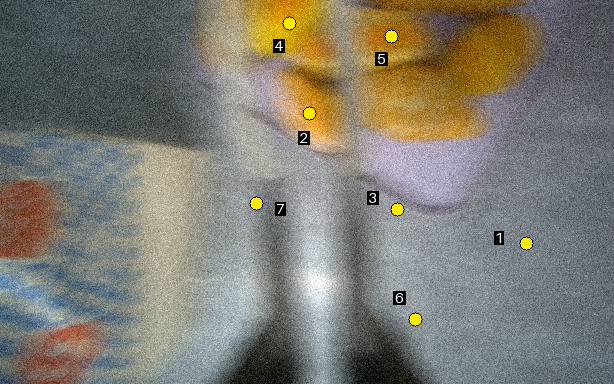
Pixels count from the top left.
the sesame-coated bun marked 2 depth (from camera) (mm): 219
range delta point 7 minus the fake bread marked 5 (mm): 90
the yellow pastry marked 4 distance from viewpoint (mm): 204
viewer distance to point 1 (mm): 248
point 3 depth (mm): 272
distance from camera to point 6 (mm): 276
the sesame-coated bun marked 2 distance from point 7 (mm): 150
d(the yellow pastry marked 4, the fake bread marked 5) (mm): 102
